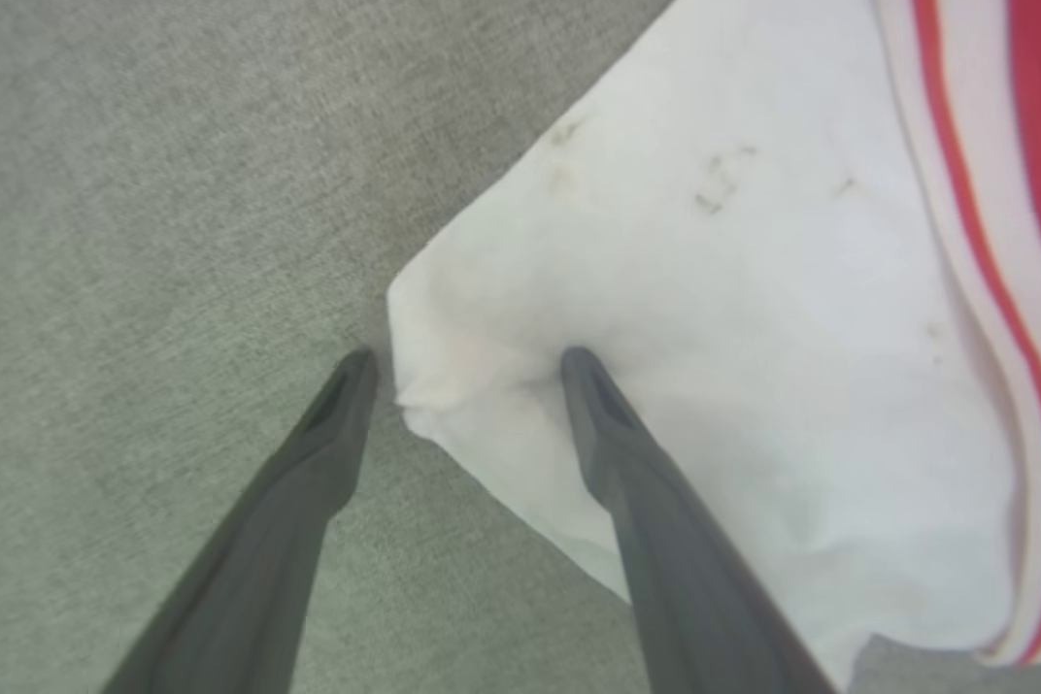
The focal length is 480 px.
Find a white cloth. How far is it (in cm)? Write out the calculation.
Location: (697, 239)
Opposite edges: (446, 449), (948, 282)
Size in pixels = √((948 − 446)² + (449 − 282)²) = 529 px
Actual size ≈ 10.7 cm
Depth = focal length × actual size ÷ size in pixels = 480 × 10.7 ÷ 529 = 9.7 cm
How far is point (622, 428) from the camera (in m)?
0.080
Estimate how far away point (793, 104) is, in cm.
8.6
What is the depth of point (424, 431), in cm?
9.9
